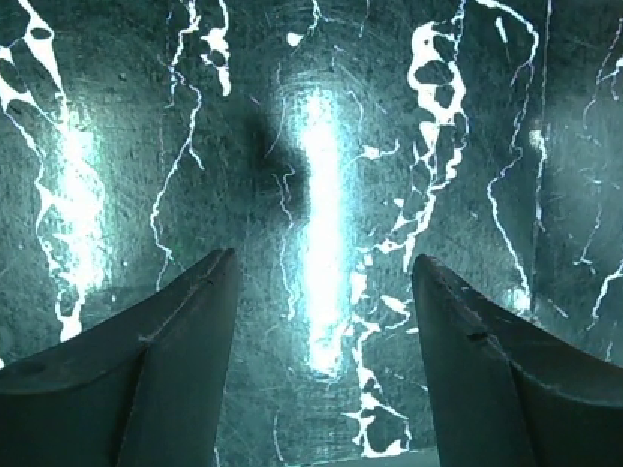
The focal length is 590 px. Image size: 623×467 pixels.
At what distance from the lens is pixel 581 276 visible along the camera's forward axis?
28.1 centimetres

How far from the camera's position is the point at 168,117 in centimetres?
23.6

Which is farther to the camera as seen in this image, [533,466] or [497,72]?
[497,72]

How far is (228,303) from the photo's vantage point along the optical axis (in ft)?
0.465

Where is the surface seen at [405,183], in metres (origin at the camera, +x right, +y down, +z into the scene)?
(0.041, -0.022, 0.257)

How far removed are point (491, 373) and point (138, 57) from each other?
7.70 inches

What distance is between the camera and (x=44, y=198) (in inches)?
9.32

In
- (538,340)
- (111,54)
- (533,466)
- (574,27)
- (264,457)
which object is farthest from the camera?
(264,457)

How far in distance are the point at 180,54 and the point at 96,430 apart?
7.50 inches

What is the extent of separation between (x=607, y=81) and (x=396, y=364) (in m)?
0.164

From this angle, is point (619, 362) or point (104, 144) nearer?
point (104, 144)

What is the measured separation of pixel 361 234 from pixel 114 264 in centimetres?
10.6

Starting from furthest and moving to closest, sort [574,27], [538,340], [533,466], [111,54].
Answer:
[574,27] → [111,54] → [538,340] → [533,466]

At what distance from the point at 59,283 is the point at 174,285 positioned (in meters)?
0.148

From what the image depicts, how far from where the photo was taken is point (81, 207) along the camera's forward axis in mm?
240

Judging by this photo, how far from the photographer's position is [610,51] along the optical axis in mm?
255

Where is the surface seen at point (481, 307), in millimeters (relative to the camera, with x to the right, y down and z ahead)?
(31, 13, 107)

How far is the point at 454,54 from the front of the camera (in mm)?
245

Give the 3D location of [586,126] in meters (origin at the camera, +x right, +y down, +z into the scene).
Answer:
(0.127, -0.050, 0.262)

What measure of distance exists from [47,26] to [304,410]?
0.647ft

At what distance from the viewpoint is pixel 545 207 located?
0.269 m

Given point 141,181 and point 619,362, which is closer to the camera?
point 141,181

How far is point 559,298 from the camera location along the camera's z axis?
0.926 feet
